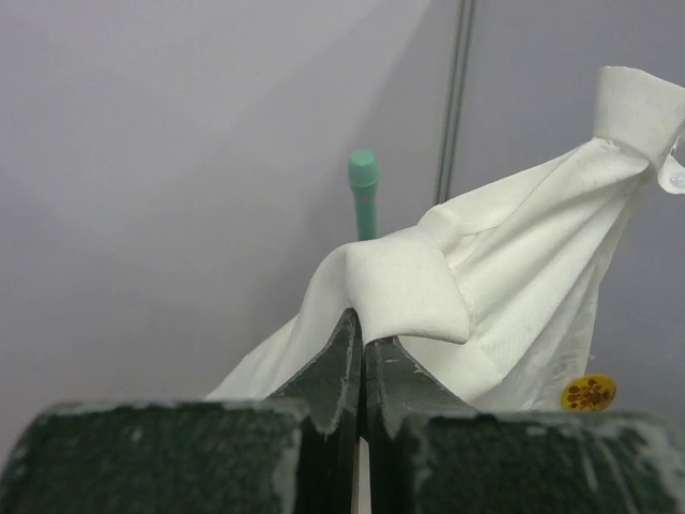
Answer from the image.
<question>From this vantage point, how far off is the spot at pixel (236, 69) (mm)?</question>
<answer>759 mm</answer>
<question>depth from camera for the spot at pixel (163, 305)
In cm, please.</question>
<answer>82.4 cm</answer>
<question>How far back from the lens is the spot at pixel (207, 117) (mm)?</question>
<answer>759 mm</answer>
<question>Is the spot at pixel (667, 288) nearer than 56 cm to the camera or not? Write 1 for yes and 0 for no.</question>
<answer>0</answer>
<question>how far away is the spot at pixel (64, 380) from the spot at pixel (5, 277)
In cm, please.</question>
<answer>19.7 cm</answer>
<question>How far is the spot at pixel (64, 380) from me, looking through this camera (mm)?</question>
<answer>768 mm</answer>
